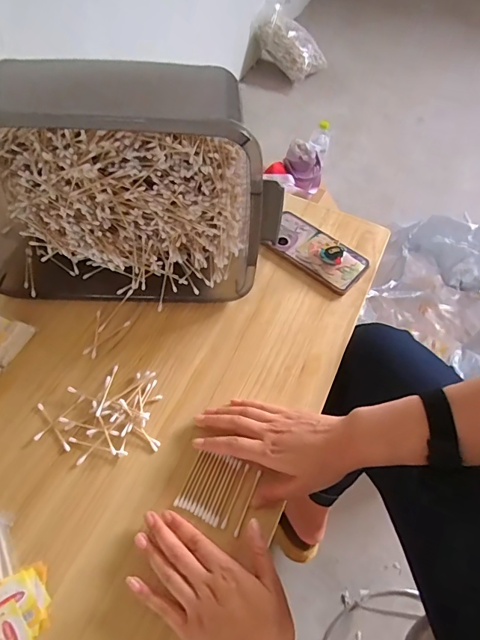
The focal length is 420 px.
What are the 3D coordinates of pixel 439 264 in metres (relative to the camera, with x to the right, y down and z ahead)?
(0.533, -0.149, 1.116)

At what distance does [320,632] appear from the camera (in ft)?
2.494

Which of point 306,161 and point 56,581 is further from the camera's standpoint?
point 306,161

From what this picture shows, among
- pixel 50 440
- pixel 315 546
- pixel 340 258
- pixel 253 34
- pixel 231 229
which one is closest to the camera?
pixel 50 440

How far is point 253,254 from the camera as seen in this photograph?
0.512m

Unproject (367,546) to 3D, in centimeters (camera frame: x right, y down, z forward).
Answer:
(26.6, 47.4, 87.2)

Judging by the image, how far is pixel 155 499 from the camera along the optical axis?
44.3 centimetres

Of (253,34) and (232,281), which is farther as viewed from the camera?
(253,34)

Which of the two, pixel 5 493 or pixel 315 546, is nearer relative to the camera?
pixel 5 493

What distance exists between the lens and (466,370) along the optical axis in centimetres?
95.6

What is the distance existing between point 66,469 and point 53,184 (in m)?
0.339

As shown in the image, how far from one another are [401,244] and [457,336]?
27.9 cm

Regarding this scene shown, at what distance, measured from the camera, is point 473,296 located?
1.123 metres

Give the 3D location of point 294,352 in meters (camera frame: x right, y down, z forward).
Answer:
(0.071, 0.042, 0.540)

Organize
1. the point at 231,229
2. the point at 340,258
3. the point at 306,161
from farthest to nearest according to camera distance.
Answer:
the point at 306,161 > the point at 340,258 > the point at 231,229

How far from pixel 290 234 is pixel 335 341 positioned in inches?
7.18

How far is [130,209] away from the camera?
1.767 ft

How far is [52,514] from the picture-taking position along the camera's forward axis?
1.427 feet

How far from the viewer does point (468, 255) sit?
106.2 cm

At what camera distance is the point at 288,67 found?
1.888m

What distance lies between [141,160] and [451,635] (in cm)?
59.7

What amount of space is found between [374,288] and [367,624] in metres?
0.714

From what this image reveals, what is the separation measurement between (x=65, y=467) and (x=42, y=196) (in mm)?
327
